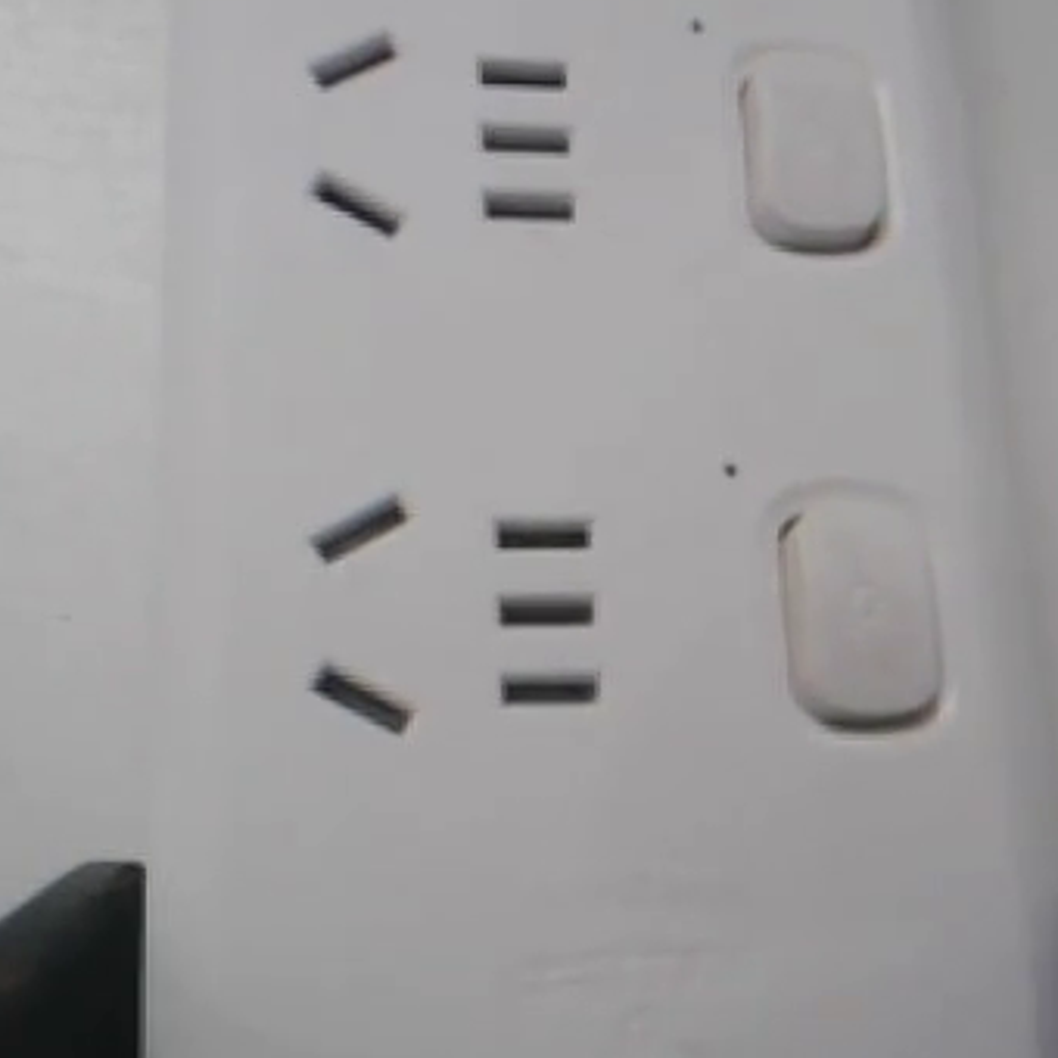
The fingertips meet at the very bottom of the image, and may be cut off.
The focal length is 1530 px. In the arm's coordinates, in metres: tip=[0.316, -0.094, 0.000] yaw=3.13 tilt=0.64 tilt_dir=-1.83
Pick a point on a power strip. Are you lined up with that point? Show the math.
Power strip: pixel (592, 732)
Going straight down, the gripper lands at: (634, 1036)
Offset right in the image ≈ -0.005 m
Offset up in the image ≈ 0.023 m
Image right, in the arm's axes = (cos(yaw), sin(yaw)) = (cos(3.13), sin(3.13)) = (-1.000, 0.012)
Image up, in the arm's axes = (-sin(yaw), cos(yaw)) = (-0.012, -1.000)
Move = offset right * image right + offset up * image up = -0.005 * (-1.000, 0.012) + 0.023 * (-0.012, -1.000) = (0.005, -0.023) m
Target = tip + move = (0.316, -0.094) + (0.005, -0.023) = (0.321, -0.117) m
Distance to move = sqrt(0.005^2 + (-0.023)^2) = 0.024 m
Lined up (within 0.02 m)? 0.024 >= 0.02, so no
